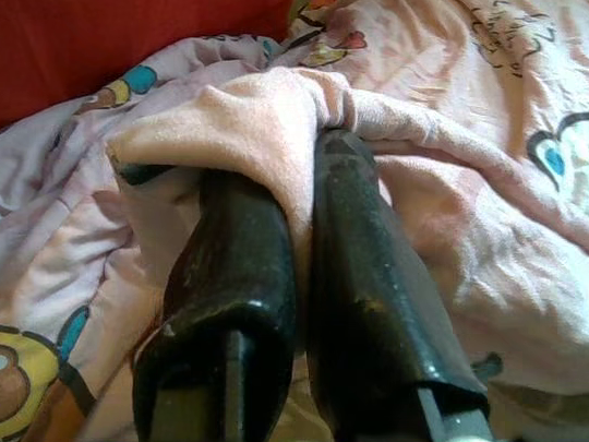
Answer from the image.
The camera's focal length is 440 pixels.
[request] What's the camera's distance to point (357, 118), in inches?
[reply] 4.0 inches.
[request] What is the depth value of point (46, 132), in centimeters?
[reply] 38.9 centimeters.
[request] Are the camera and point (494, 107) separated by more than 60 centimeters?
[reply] No.
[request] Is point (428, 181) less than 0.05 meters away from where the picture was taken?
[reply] No.
